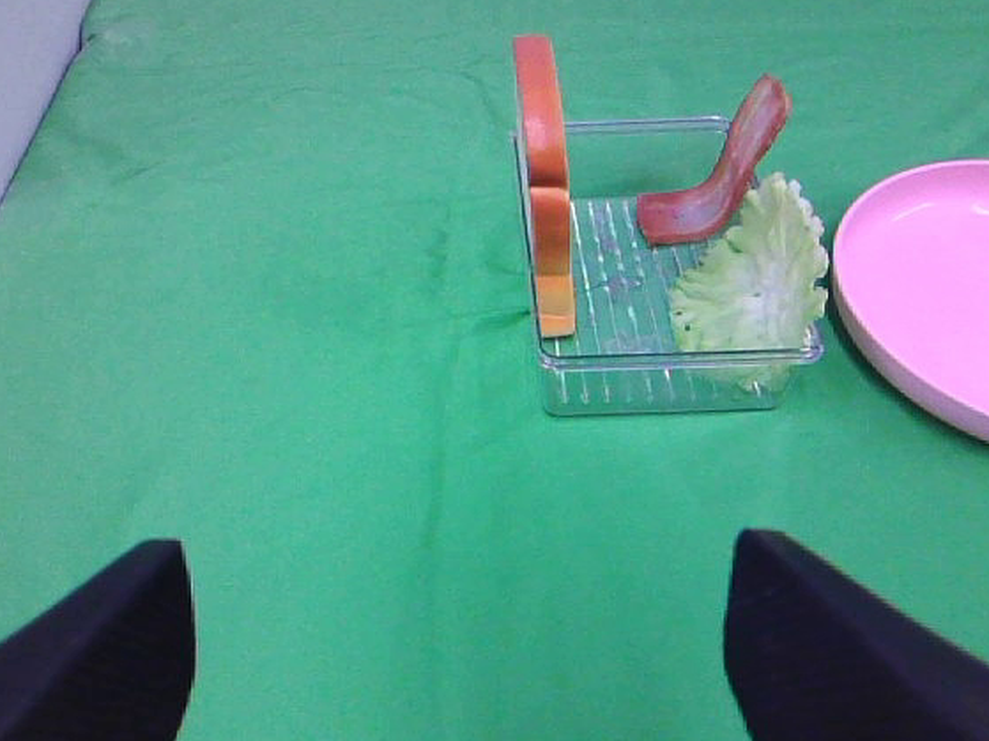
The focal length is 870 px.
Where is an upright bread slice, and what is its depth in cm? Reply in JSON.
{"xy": [547, 193], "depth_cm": 40.2}
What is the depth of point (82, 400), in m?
0.453
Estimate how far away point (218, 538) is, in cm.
40.0
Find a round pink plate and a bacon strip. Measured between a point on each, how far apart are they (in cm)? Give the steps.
Round pink plate: at (938, 282), depth ≈ 48.8 cm
Bacon strip: at (717, 183), depth ≈ 52.8 cm
Offset in the image plane ≈ 12.7 cm
Depth offset = 52.8 − 48.8 = 4.0 cm
Total distance = √(offset in the image plane² + depth offset²) = √(12.7² + 4.0²) = 13.3 cm
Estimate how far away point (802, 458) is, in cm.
42.5
